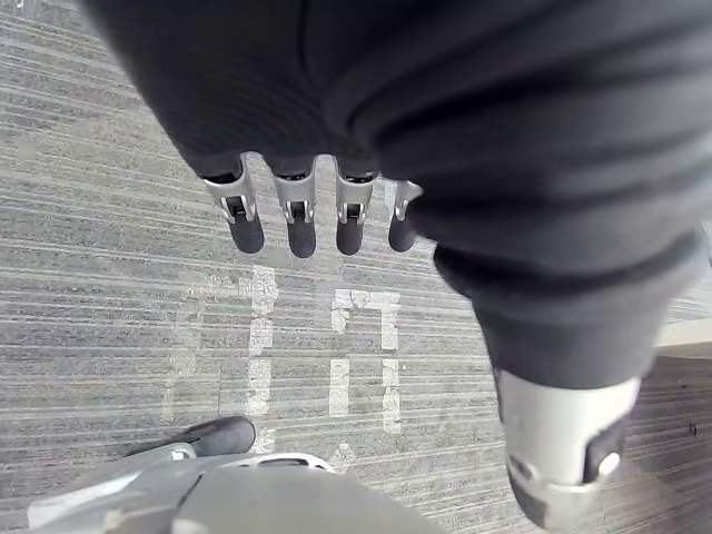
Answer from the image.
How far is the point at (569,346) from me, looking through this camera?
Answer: 65 mm.
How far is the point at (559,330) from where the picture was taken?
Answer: 63 mm.
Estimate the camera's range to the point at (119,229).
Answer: 517 mm.
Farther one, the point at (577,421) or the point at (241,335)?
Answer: The point at (241,335).
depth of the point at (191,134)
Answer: 85 mm.
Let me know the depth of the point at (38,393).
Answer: 447 mm.
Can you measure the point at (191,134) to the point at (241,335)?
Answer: 555 mm.
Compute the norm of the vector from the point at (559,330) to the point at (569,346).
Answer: 5 mm.
